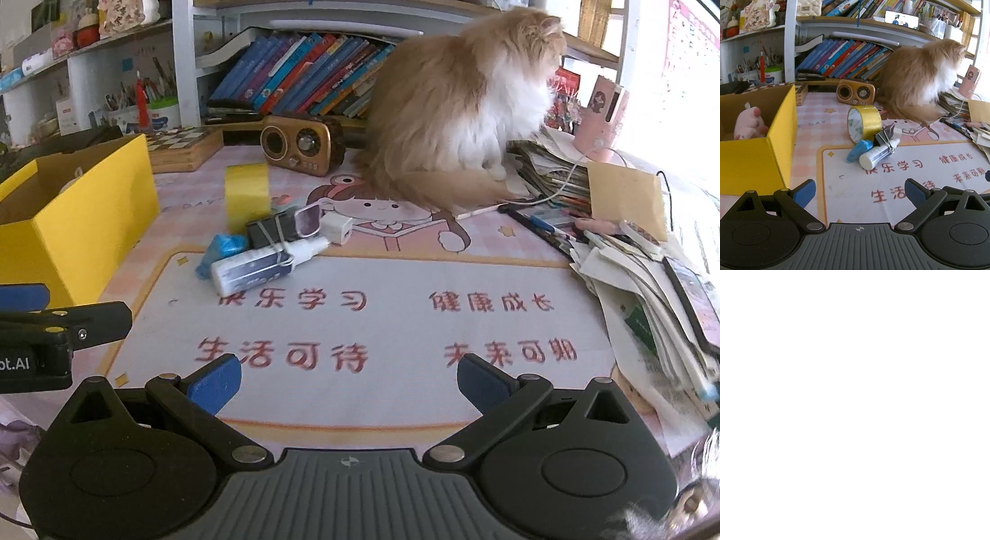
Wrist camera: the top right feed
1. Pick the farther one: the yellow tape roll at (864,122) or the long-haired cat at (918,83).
The long-haired cat.
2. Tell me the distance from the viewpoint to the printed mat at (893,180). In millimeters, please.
Roughly 272 mm.
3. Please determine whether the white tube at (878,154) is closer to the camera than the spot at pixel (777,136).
Nope.
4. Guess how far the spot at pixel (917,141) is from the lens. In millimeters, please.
Roughly 389 mm.
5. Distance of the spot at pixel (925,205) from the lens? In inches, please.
Roughly 2.8 in.
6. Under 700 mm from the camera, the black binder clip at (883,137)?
Yep.
